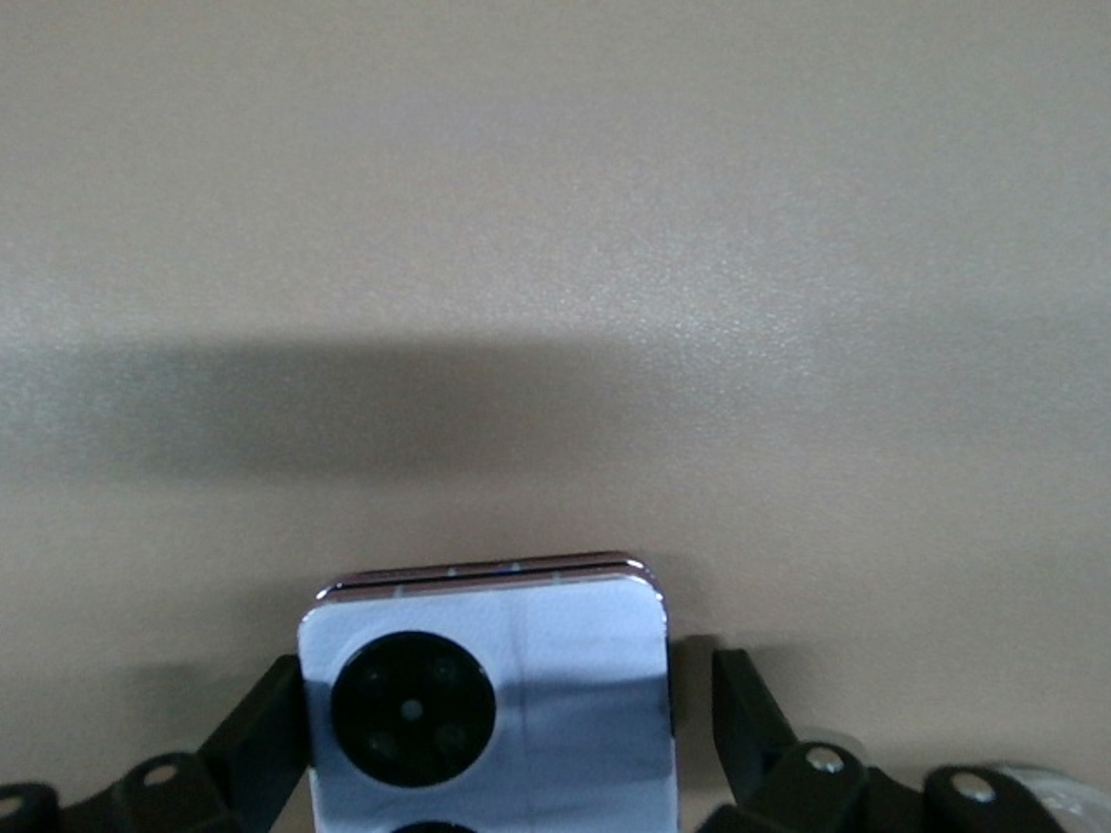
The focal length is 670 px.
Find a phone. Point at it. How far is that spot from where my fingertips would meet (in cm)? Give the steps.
Where the fingertips would meet: at (515, 663), depth ≈ 16.4 cm
Phone: at (488, 698), depth ≈ 13.4 cm
Forward = object depth - fingertip depth = 13.4 - 16.4 = -3.0 cm
Right of the fingertips ≈ -0.3 cm
Down from the fingertips ≈ -0.4 cm
Total distance = sqrt(forward^2 + right^2 + down^2) = sqrt((-3.0)^2 + (-0.3)^2 + (-0.4)^2) = 3.0 cm
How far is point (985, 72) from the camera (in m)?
0.14
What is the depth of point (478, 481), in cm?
14.5
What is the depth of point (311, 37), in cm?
13.6
